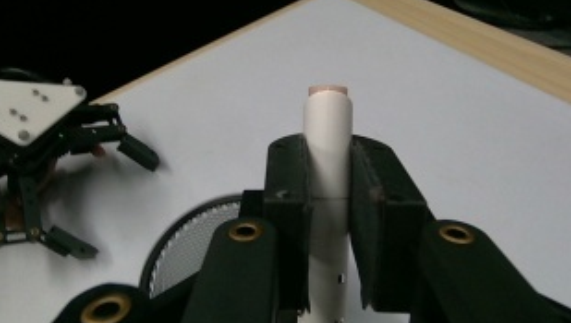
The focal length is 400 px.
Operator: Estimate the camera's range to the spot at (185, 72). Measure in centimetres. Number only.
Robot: 48.6
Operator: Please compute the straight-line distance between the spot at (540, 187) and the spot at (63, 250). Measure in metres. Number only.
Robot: 0.367
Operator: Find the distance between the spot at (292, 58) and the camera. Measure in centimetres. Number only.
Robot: 46.4
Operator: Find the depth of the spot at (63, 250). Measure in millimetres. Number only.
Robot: 313
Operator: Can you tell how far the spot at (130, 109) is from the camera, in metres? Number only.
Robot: 0.459
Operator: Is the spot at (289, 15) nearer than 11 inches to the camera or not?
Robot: No
